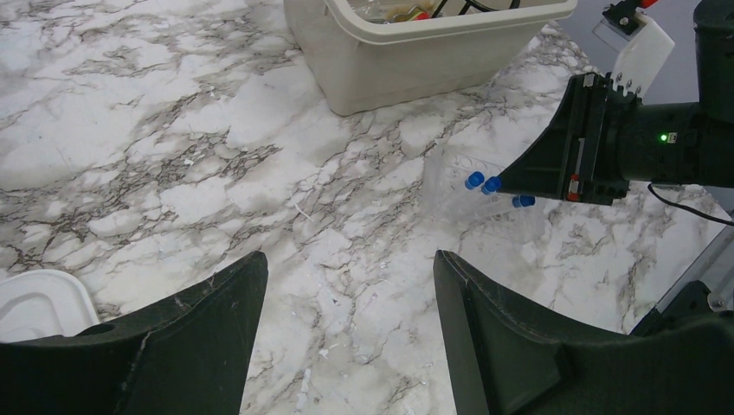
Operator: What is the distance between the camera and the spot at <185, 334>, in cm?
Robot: 8 cm.
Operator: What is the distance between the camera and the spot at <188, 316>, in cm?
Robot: 8 cm.
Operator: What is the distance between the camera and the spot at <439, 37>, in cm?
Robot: 33 cm.
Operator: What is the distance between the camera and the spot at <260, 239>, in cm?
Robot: 35 cm.
